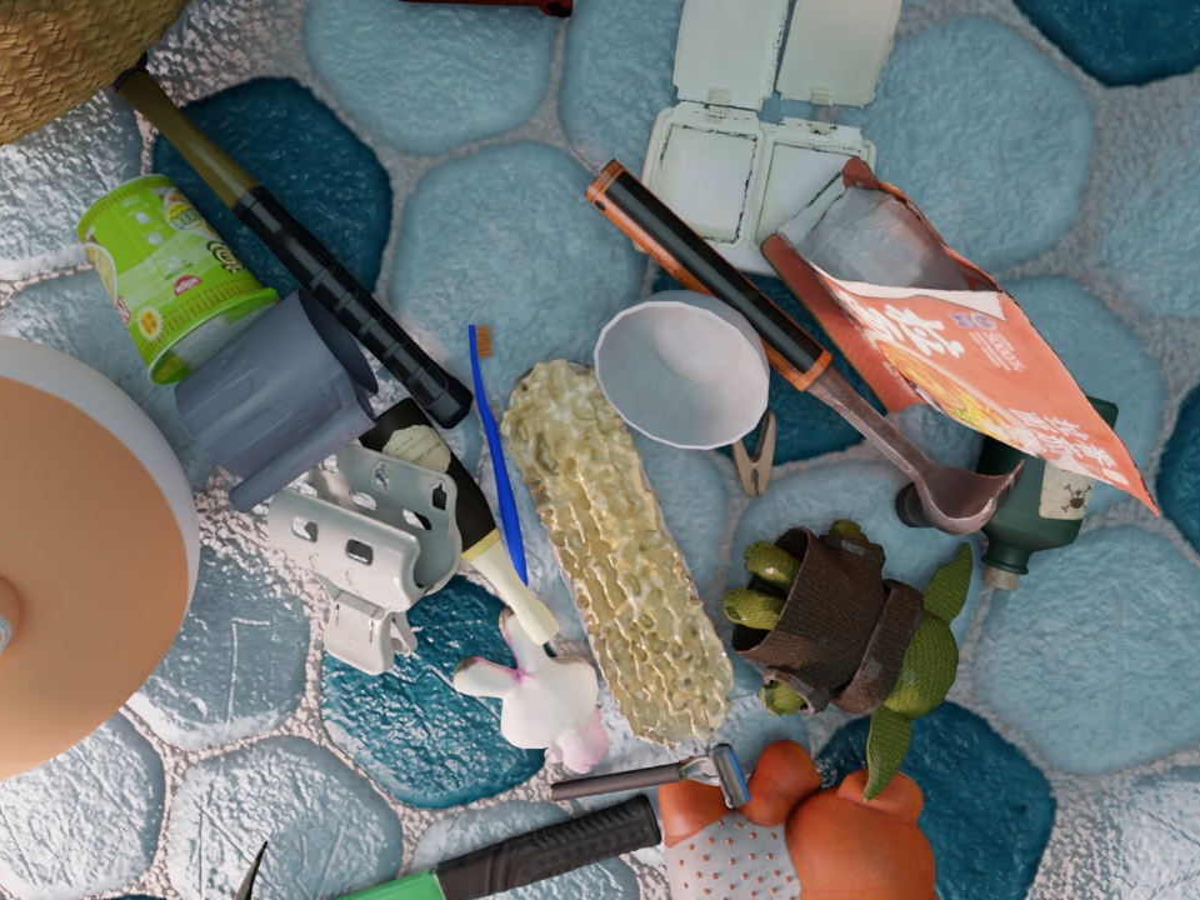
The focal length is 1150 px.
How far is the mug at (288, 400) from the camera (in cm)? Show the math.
Opposite edges: (198, 448), (357, 342)
Real size ≈ 12.1 cm
Size in the image = √((357 - 198)² + (448 - 342)²) = 191 px
Depth = focal length × real size / size in the image = 1150 × 12.1 / 191 = 72.9 cm
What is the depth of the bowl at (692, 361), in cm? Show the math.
Opposite edges: (594, 368), (769, 368)
Real size ≈ 10.5 cm
Size in the image = 769 - 594 = 175 px
Depth = focal length × real size / size in the image = 1150 × 10.5 / 175 = 69.0 cm
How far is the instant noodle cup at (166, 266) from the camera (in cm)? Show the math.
Opposite edges: (101, 197), (224, 344)
Real size ≈ 12.4 cm
Size in the image = √((224 - 101)² + (344 - 197)²) = 192 px
Depth = focal length × real size / size in the image = 1150 × 12.4 / 192 = 74.3 cm
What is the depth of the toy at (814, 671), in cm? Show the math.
Opposite edges: (864, 534), (866, 800)
Real size ≈ 17.1 cm
Size in the image = √((866 - 864)² + (800 - 534)²) = 266 px
Depth = focal length × real size / size in the image = 1150 × 17.1 / 266 = 73.9 cm
